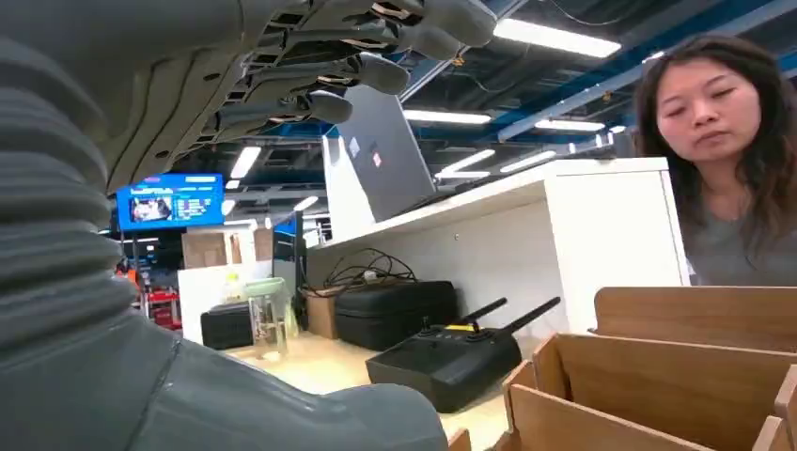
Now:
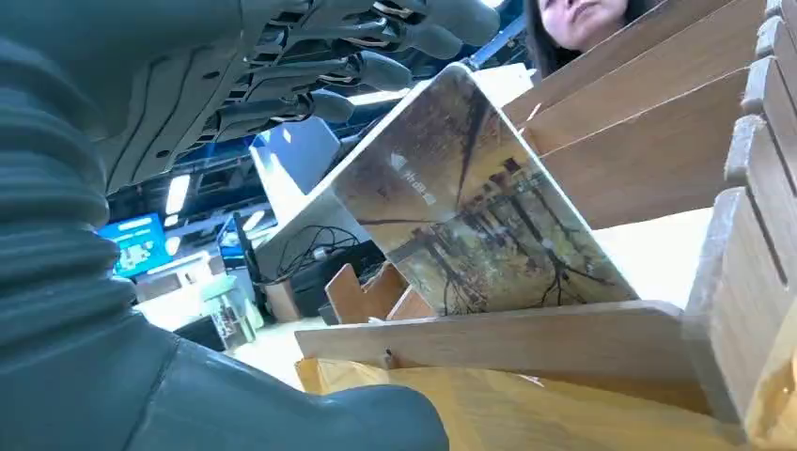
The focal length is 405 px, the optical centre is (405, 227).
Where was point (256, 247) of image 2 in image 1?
[309, 248]
